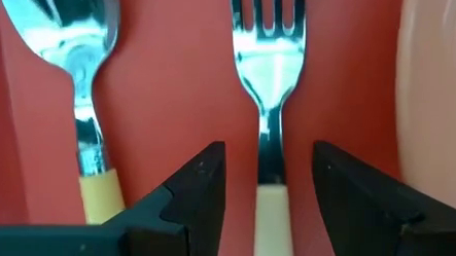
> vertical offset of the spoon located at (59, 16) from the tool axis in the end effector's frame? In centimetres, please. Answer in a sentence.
The gripper's vertical error to the spoon located at (59, 16), expressed in its own frame, is 4.4 cm up.
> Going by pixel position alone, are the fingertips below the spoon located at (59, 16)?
Yes.
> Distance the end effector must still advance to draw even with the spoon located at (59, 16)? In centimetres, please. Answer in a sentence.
Only counting the approach direction, the spoon located at (59, 16) is forward of the fingertip plane by 2.2 cm.
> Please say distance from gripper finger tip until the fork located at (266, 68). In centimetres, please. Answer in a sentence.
From the fingertips, the distance to the fork located at (266, 68) comes to 3.1 cm.
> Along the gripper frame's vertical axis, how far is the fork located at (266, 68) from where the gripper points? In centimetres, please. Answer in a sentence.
The up/down move of the end effector in its own frame that lines it up with the fork located at (266, 68) is 2.7 cm up.
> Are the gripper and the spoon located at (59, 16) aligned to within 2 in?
no
